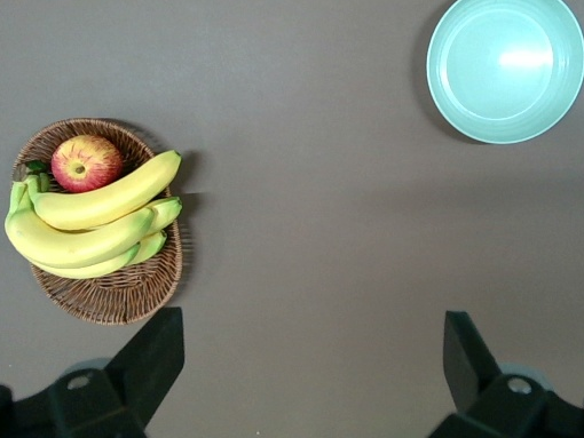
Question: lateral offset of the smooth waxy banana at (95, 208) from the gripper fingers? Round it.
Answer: left by 11 inches

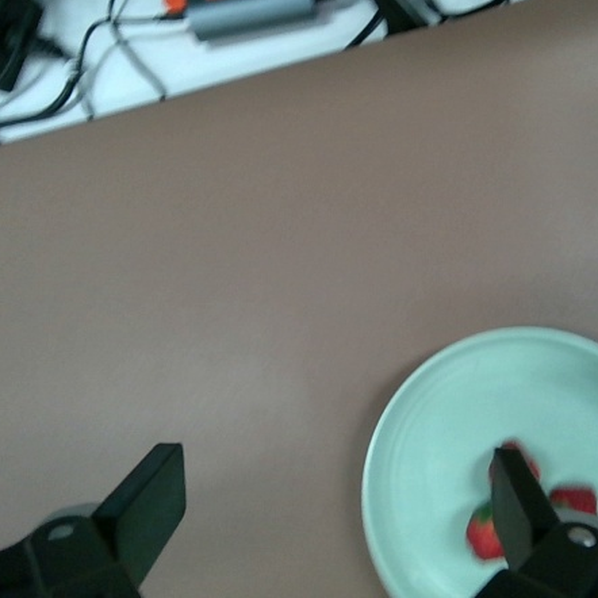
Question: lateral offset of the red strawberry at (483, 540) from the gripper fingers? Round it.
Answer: right by 3 inches

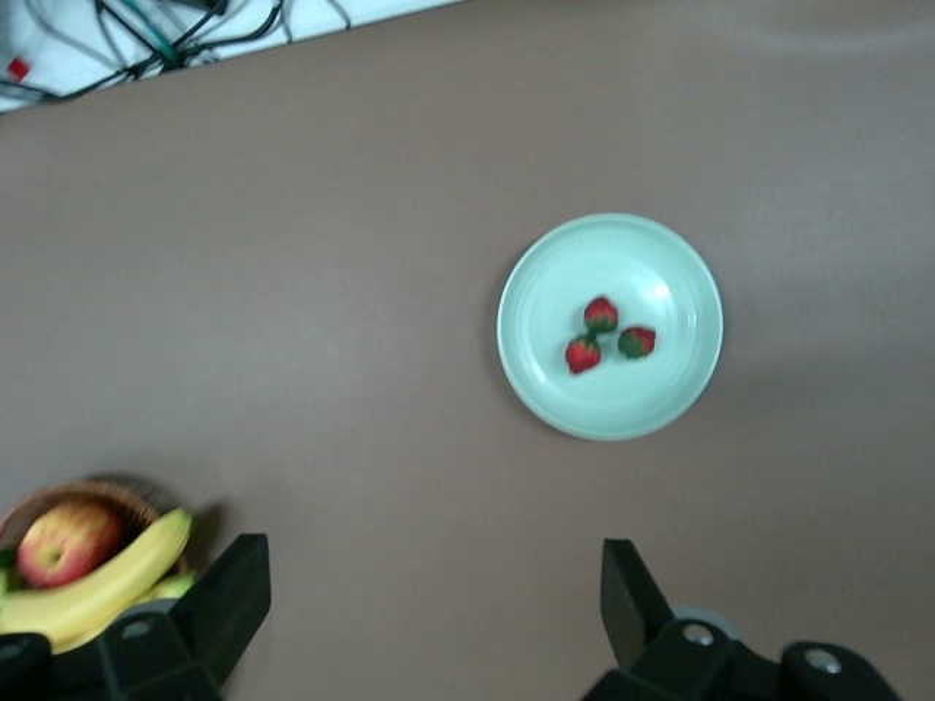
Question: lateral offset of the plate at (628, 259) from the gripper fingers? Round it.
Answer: right by 6 inches

